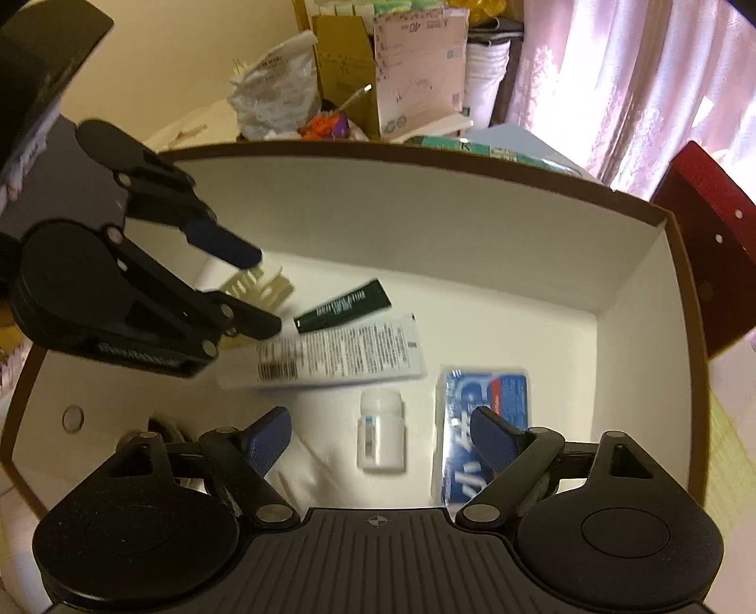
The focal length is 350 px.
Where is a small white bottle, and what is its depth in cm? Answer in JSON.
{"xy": [382, 421], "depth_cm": 18.8}
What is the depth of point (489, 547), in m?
0.047
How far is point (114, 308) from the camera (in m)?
0.089
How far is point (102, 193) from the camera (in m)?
0.104
